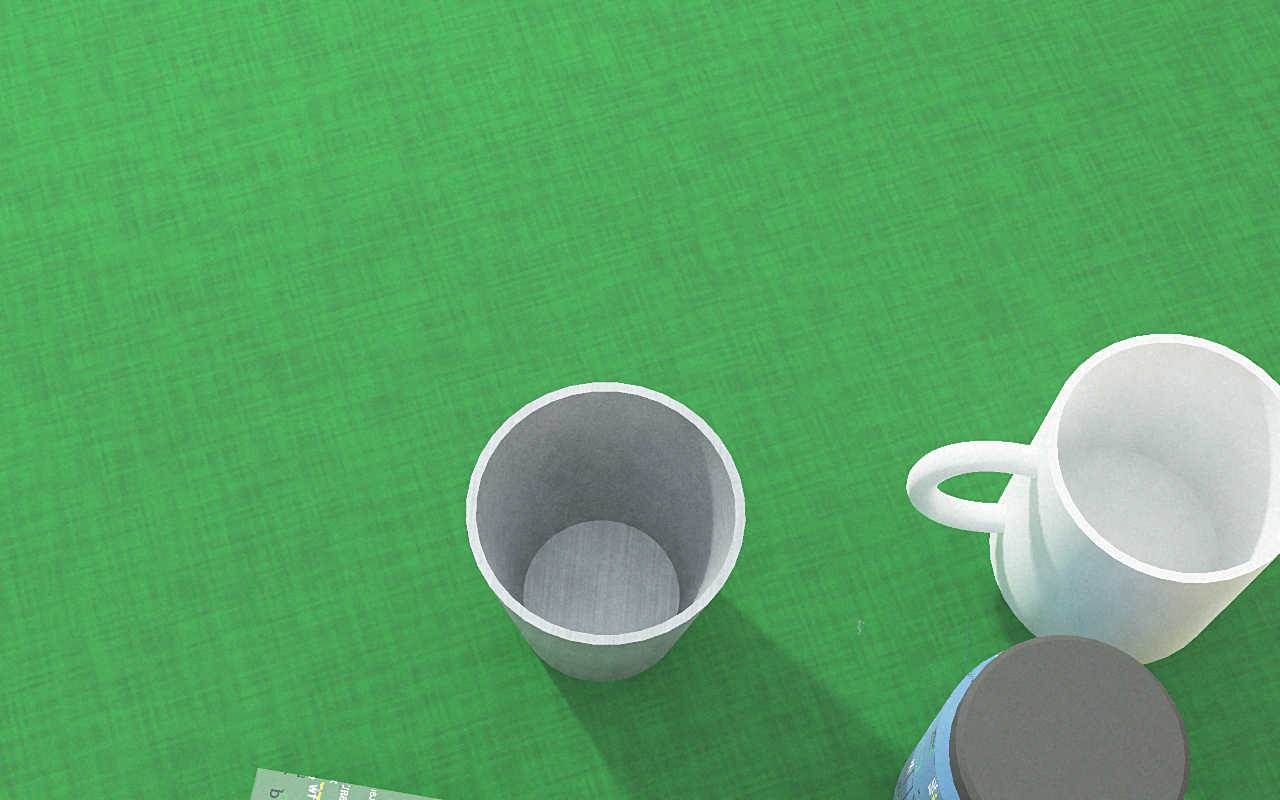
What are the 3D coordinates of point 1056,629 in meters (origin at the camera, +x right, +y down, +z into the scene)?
(0.140, 0.077, 0.674)

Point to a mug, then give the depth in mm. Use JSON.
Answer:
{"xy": [1142, 483], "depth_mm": 710}

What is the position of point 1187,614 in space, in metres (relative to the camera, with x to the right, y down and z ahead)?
(0.174, 0.068, 0.634)

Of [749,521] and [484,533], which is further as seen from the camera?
[749,521]

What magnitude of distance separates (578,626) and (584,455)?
2.50 inches

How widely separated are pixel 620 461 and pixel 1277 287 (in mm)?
267

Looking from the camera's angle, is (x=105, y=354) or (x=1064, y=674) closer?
(x=1064, y=674)

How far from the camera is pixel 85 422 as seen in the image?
2.329ft

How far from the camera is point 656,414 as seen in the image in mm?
632

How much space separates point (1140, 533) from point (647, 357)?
186mm

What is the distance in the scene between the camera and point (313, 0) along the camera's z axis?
784 mm

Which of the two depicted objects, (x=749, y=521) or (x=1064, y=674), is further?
(x=749, y=521)

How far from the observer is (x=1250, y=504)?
0.67 m

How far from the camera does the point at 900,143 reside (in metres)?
0.77

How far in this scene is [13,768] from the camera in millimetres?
660

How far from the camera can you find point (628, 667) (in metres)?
0.65

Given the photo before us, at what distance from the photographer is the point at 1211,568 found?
698 mm

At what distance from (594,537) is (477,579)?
4.3cm
